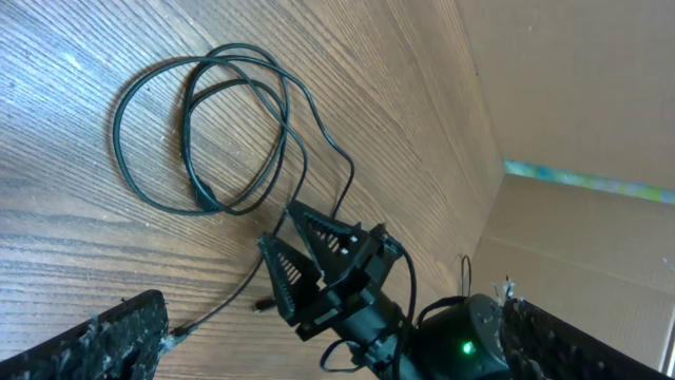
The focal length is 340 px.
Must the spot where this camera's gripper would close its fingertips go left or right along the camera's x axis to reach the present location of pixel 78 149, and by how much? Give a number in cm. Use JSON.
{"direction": "left", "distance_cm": 18.0}

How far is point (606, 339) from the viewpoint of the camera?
2.516 ft

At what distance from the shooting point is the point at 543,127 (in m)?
0.790

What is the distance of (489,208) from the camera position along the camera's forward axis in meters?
1.004

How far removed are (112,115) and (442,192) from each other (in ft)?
1.996

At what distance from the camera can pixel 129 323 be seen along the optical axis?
7.8 centimetres

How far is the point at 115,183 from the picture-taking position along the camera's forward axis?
25.9 centimetres

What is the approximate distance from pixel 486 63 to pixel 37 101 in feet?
2.332

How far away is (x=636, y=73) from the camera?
565 mm

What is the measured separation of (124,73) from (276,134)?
14.9 cm

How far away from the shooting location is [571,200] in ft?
3.034

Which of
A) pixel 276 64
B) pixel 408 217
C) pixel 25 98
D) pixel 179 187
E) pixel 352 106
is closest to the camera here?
pixel 25 98

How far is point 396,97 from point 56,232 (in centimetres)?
42.9

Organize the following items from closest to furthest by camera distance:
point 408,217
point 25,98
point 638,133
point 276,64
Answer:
point 25,98
point 276,64
point 408,217
point 638,133

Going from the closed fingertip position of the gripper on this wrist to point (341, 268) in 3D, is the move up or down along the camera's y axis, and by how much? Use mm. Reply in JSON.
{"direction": "down", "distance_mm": 28}

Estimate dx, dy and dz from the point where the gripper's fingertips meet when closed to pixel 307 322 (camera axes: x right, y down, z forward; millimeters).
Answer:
(-27, 83, 208)

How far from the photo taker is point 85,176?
0.244 metres

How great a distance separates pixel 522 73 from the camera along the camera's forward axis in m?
0.671

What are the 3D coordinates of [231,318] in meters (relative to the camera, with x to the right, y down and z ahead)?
(-0.117, 0.139, 0.372)

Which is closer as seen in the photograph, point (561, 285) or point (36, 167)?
point (36, 167)

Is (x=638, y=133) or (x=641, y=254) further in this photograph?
(x=641, y=254)

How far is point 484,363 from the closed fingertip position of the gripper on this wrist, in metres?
0.214

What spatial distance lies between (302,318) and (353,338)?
0.159 ft

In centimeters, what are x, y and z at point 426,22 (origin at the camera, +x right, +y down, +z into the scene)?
(13.7, -26.1, 53.0)

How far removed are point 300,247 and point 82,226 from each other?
0.232m

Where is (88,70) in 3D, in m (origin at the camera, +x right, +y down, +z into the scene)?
(-0.170, -0.082, 0.231)

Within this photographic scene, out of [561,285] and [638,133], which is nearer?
[638,133]
